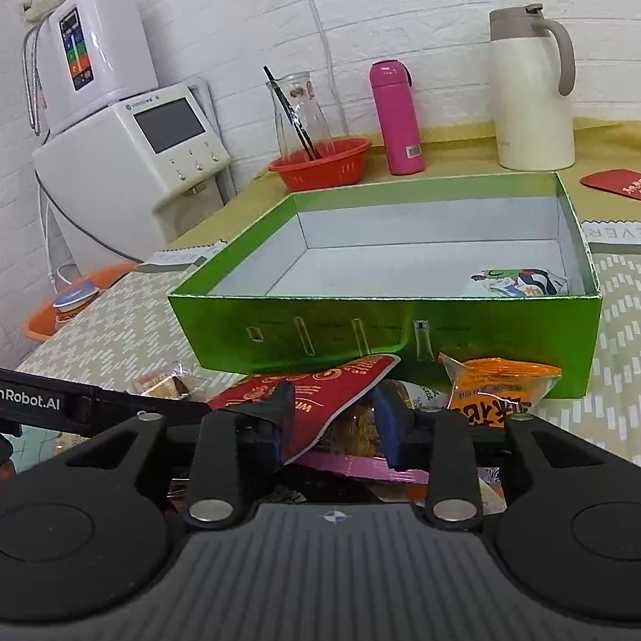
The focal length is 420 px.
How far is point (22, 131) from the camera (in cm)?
83.3
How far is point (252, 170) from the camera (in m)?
0.904
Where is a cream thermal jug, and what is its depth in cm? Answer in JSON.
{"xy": [533, 73], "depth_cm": 50.0}
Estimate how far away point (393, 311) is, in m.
0.219
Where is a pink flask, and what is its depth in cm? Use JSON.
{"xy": [391, 80], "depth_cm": 61.6}
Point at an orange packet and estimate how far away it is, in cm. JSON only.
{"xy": [490, 389], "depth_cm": 17.8}
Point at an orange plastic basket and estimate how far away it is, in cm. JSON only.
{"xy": [345, 166], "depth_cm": 65.8}
